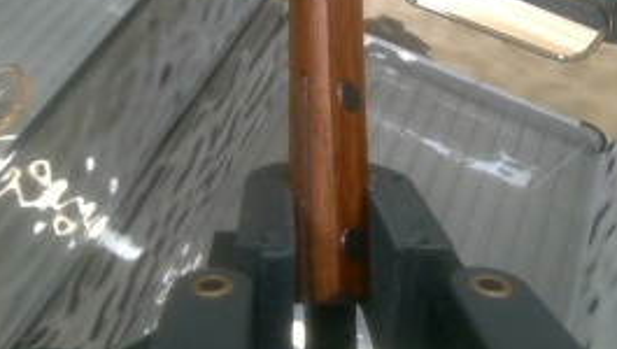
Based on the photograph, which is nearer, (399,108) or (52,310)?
(52,310)

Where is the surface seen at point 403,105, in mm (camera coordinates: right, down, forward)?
(44, -32, 241)

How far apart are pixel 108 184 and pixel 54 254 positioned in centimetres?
3.1

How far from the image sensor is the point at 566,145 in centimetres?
23.9

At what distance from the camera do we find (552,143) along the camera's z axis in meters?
0.240

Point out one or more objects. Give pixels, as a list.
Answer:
- riveted wooden utensil handle [327,66]

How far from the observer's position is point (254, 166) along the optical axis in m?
0.215

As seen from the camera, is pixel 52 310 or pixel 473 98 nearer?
pixel 52 310

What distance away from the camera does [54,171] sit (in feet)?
0.483

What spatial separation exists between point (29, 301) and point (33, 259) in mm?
19

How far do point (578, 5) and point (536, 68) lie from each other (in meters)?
0.036

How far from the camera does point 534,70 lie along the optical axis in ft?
0.761

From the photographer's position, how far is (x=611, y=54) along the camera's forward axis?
0.209 m

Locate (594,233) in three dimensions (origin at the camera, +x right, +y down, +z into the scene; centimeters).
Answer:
(11.7, 2.4, 21.3)

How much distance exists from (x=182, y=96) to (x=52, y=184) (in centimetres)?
8.0

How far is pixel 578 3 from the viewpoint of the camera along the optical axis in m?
0.198

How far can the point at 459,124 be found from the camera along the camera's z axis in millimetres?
239
